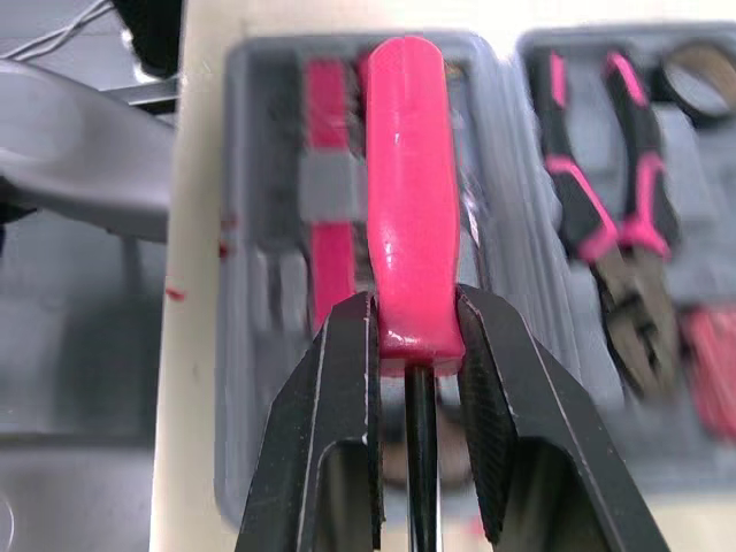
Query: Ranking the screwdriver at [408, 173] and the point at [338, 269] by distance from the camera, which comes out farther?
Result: The point at [338, 269].
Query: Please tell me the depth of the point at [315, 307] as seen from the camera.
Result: ~0.169 m.
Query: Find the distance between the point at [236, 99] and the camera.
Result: ~0.192 m.
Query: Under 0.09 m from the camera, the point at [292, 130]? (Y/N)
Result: N.
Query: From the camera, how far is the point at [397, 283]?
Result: ~0.090 m.
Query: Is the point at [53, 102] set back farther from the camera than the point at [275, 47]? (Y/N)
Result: Y.
